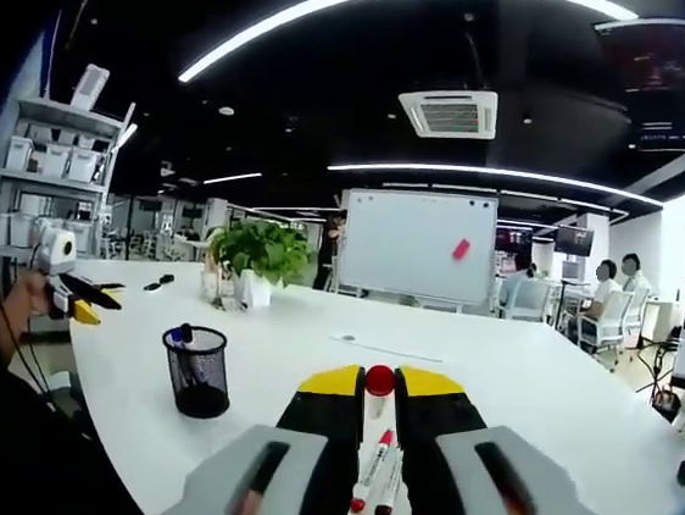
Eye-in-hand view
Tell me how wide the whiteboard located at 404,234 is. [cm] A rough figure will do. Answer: approximately 59 cm
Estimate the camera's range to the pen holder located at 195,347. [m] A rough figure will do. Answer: approximately 0.22 m
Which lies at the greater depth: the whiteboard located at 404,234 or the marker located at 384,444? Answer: the whiteboard
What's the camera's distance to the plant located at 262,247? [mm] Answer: approximately 764 mm
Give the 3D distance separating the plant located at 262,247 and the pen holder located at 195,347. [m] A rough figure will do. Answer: approximately 0.57 m
